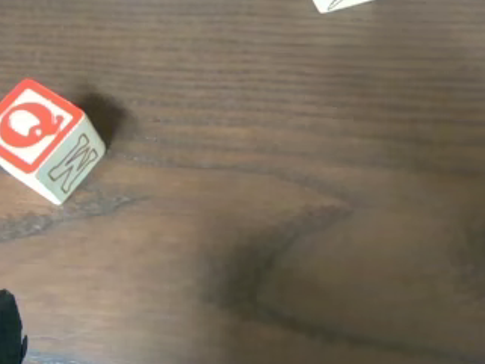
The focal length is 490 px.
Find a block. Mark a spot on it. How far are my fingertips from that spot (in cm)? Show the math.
Where the fingertips would meet: pixel (251, 327), depth ≈ 9.5 cm
Block: pixel (37, 135), depth ≈ 17.1 cm
Ahead = object depth - fingertip depth = 17.1 - 9.5 = 7.6 cm
Right of the fingertips ≈ -7.5 cm
Down from the fingertips ≈ -3.9 cm
Total distance = sqrt(ahead^2 + right^2 + down^2) = sqrt(7.6^2 + (-7.5)^2 + (-3.9)^2) = 11.4 cm
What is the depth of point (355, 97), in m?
0.212
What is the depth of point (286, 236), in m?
0.186
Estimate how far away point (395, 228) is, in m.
0.187
